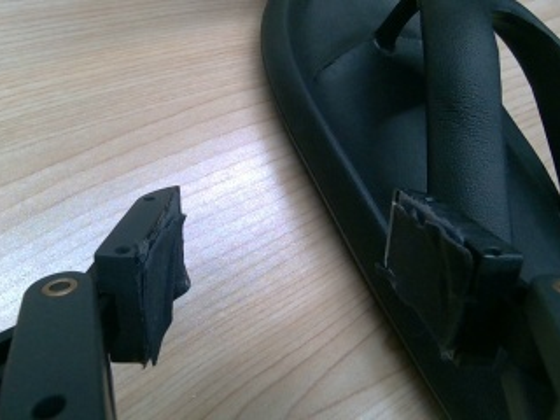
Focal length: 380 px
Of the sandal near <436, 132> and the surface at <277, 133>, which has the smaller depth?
sandal near <436, 132>
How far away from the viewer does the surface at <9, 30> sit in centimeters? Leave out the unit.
15.0
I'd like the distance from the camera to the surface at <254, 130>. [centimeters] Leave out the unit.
17.1
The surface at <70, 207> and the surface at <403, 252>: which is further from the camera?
surface at <70, 207>
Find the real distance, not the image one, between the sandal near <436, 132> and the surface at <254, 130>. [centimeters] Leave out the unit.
7.5
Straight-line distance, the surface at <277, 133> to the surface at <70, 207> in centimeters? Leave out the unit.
9.2
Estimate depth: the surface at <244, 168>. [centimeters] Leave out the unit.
16.2
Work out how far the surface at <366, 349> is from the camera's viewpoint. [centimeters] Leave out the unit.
15.0
